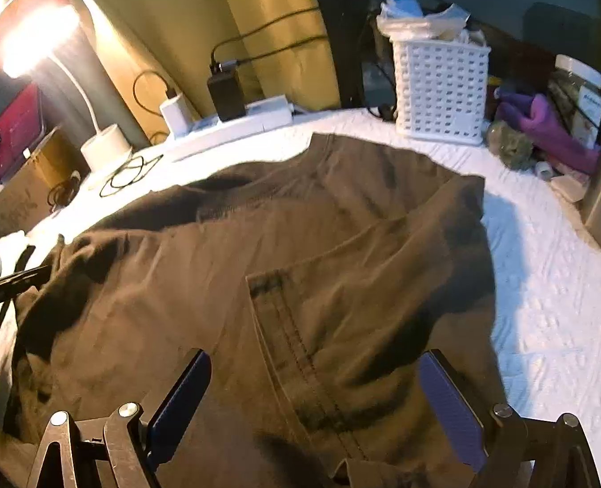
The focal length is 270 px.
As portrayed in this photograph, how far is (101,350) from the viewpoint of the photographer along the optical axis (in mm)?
165

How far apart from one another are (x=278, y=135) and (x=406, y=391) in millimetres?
317

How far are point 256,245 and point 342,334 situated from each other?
0.310 ft

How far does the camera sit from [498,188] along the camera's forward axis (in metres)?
0.195

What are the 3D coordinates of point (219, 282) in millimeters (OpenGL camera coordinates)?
(-57, -26, -184)

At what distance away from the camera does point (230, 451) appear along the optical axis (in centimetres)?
10.7

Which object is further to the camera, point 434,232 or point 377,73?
point 377,73

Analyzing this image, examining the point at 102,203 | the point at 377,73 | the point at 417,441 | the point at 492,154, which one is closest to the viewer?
the point at 417,441

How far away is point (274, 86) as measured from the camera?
14.23 inches

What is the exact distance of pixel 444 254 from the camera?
0.439 ft

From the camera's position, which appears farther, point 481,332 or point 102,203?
point 102,203

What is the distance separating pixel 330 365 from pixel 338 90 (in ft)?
1.134

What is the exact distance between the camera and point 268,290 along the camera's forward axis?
16.9 centimetres

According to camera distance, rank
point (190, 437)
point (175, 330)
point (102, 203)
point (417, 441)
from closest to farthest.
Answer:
1. point (417, 441)
2. point (190, 437)
3. point (175, 330)
4. point (102, 203)

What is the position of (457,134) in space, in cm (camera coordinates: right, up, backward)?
(16.7, 12.5, -24.5)

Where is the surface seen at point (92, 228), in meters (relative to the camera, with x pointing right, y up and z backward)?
(-0.233, 0.025, -0.240)

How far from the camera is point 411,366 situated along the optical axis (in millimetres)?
118

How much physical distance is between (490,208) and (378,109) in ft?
0.669

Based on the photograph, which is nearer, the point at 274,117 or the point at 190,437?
the point at 190,437

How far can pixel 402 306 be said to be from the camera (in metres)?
0.128

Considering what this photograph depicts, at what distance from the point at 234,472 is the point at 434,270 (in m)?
0.150

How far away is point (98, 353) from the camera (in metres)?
0.163

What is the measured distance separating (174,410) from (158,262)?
0.168 metres
